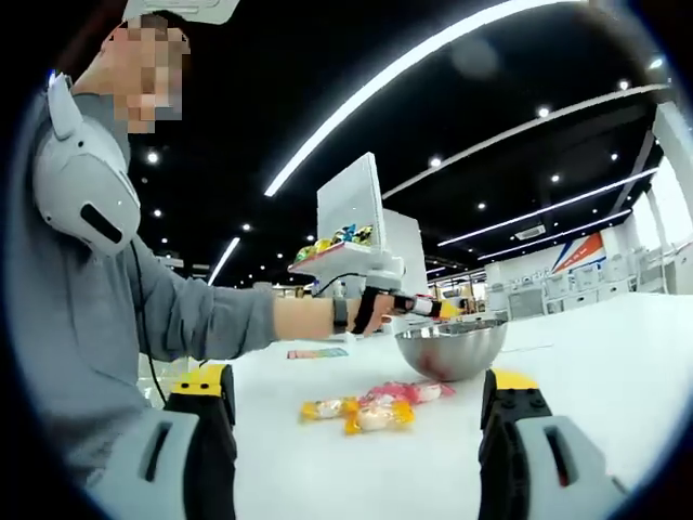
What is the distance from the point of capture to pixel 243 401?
268mm

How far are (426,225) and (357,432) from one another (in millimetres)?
5074

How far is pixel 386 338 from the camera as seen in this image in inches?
42.78

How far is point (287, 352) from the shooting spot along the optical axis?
80.6 centimetres

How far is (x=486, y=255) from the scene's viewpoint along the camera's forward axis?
5968 millimetres

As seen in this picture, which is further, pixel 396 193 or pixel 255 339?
pixel 396 193

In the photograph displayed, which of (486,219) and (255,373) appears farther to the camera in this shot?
(486,219)

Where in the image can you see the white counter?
(606, 358)

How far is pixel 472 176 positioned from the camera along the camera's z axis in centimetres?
327.4

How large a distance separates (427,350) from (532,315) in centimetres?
219.8

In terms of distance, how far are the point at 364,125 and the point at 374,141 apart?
300mm

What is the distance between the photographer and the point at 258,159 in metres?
2.64

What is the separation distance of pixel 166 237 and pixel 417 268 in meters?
5.71

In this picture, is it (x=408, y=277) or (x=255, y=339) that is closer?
(x=255, y=339)

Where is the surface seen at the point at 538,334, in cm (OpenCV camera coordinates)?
(51.3, 20.5, 46.6)

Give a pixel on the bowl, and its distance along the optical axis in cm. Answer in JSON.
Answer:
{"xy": [452, 347], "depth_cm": 26.7}

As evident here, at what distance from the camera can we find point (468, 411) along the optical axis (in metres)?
0.20

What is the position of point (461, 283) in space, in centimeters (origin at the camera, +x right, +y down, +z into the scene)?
(299.8, 62.1, 599.5)

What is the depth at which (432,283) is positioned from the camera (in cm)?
594.3
